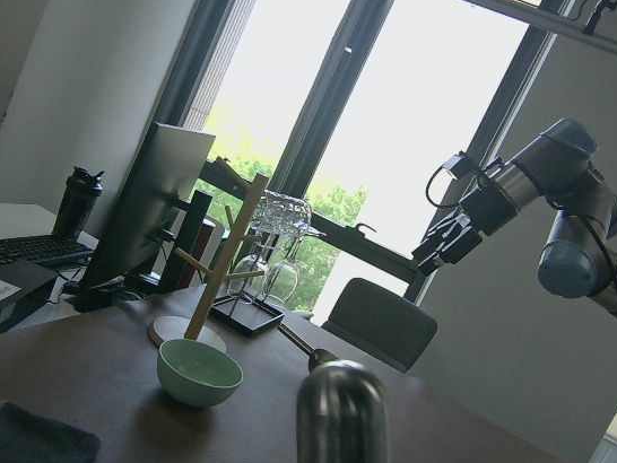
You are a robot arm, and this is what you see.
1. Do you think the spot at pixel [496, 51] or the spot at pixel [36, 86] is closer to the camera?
spot at pixel [36, 86]
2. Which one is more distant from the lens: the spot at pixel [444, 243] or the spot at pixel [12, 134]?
spot at pixel [12, 134]
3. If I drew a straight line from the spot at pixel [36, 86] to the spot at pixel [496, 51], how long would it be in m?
2.12
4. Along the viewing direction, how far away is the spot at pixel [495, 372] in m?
2.29
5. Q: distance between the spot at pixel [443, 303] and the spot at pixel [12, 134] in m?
1.97
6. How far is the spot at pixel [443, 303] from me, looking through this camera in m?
2.35
